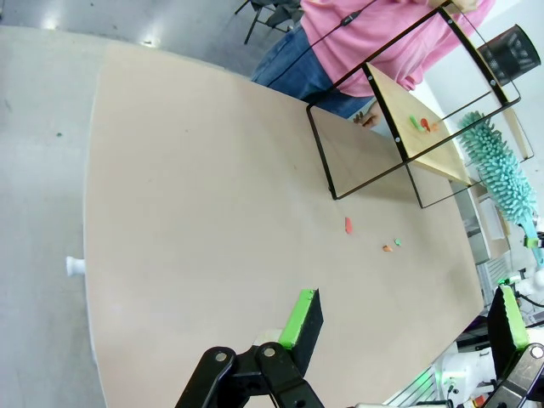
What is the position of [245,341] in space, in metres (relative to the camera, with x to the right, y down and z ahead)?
(-0.045, 0.164, 0.392)

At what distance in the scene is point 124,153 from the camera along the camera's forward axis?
0.366 metres

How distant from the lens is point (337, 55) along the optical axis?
2.286 ft

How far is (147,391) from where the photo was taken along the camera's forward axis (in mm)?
268

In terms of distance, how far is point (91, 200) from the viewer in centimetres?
30.7

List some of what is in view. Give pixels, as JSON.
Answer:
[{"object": "shelf", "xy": [426, 128]}]

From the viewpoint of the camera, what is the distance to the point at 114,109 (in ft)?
1.212

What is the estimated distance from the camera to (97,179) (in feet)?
1.061

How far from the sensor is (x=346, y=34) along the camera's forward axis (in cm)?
65.5

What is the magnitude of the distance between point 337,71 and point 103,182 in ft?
2.119

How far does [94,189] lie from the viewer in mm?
315

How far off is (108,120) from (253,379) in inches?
15.46

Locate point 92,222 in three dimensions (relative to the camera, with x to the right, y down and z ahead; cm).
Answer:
(-20.6, 0.3, 29.8)
